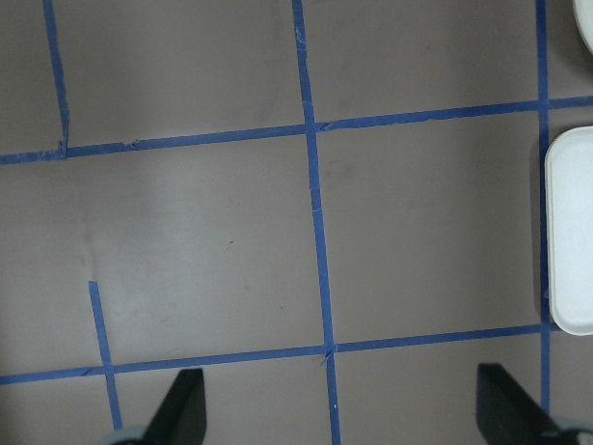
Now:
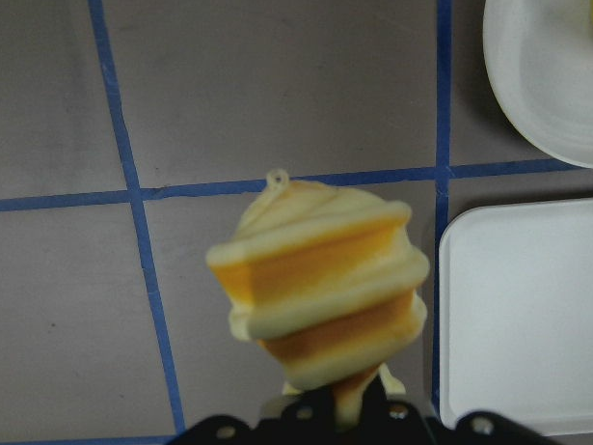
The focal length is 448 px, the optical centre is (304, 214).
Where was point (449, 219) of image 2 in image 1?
[551, 139]
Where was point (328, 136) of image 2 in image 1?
[458, 78]
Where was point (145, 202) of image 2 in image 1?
[317, 133]
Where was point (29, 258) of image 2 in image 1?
[221, 182]
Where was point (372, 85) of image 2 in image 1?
[490, 39]
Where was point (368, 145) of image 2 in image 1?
[488, 84]
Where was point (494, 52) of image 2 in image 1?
[579, 11]
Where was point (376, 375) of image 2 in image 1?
on the gripper
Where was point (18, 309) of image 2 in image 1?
[205, 227]
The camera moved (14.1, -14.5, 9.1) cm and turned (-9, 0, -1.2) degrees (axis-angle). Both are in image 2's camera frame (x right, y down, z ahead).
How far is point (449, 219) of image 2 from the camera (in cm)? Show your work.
Same point in image 1: (551, 139)
Lens distortion: small
Corrected for the turn = (551, 139) rotated by (9, 0, 1.2) degrees = (563, 70)
Shift in y = 70 - 219 = -149 px
Pixels from centre = 70 - 214 = -144 px
Depth = (focal length × move down - pixels from centre × move ahead) / shift = (448 × (-14.5) - (-144) × 9.1) / (-149) = (-6496 - (-1310.4)) / (-149) = -5185.6 / (-149) = 34.8 cm
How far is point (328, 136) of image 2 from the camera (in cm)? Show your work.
Same point in image 1: (458, 78)
Lens distortion: small
Corrected for the turn = (458, 78) rotated by (9, 0, 1.2) degrees = (471, 0)
Shift in x = 471 - 328 = 143 px
Pixels from centre = 471 - 304 = 167 px
Depth = (focal length × move right - pixels from centre × move ahead) / shift = (448 × 14.1 - 167 × 9.1) / 143 = (6316.8 - 1519.7) / 143 = 4797.1 / 143 = 33.5 cm
